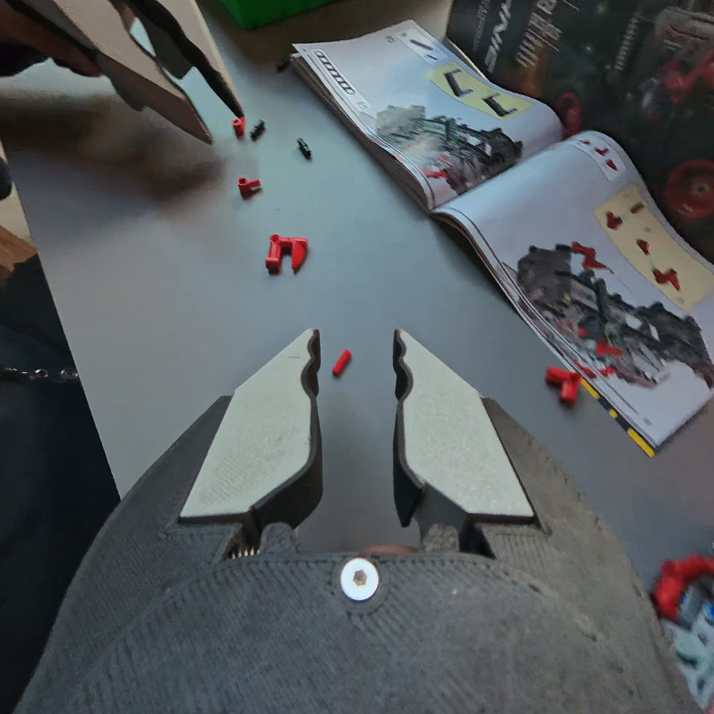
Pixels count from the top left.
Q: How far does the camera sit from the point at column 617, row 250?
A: 20.5 cm
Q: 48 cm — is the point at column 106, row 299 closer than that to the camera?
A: yes
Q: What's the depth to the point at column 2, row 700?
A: 15.0 cm
